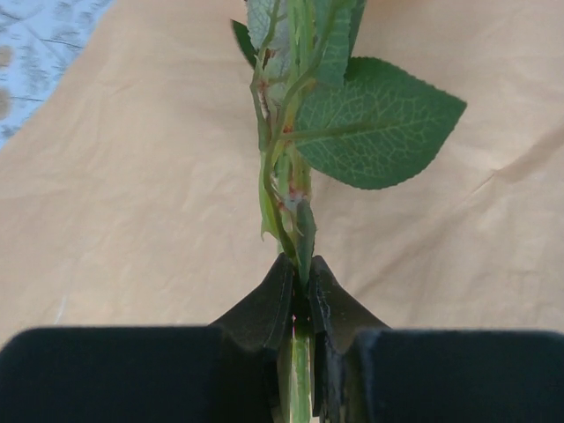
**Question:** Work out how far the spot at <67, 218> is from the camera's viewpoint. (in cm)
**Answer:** 30.5 centimetres

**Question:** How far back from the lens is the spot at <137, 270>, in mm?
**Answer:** 285 millimetres

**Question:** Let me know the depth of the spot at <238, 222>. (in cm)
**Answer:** 26.5 centimetres

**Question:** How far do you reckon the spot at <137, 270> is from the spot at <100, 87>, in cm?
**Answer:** 14.4 centimetres

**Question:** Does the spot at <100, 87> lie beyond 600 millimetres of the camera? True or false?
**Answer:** false

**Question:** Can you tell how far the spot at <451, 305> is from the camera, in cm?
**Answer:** 23.0 centimetres

